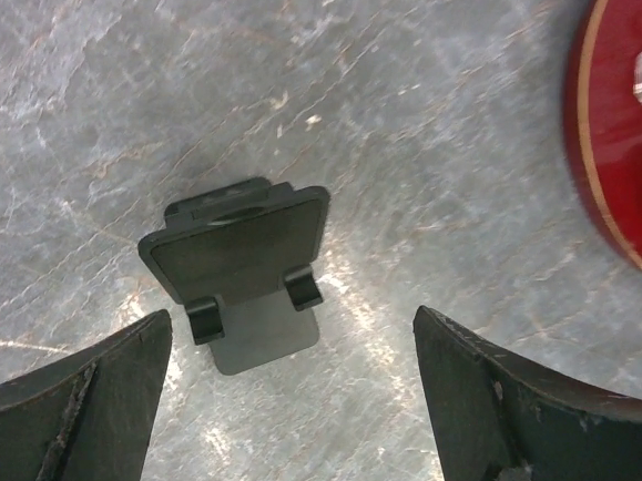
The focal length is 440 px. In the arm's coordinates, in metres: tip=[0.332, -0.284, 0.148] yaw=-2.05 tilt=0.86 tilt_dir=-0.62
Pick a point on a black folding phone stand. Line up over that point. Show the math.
Black folding phone stand: at (236, 248)
Where the gripper would land: (270, 297)
Offset right in the picture ≈ -0.019 m
Offset up in the picture ≈ 0.025 m
Picture right, in the arm's axes = (cos(yaw), sin(yaw)) = (cos(-2.05), sin(-2.05)) = (-0.461, -0.887)
Picture up, in the arm's axes = (-sin(yaw), cos(yaw)) = (0.887, -0.461)
Move = offset right × picture right + offset up × picture up = -0.019 × (-0.461, -0.887) + 0.025 × (0.887, -0.461) = (0.031, 0.005) m
Target = tip + move = (0.332, -0.284) + (0.031, 0.005) = (0.363, -0.279) m
Length of the move = √(0.031² + 0.005²) = 0.031 m
Lined up before moving (within 0.02 m)? 0.031 ≥ 0.02, so no
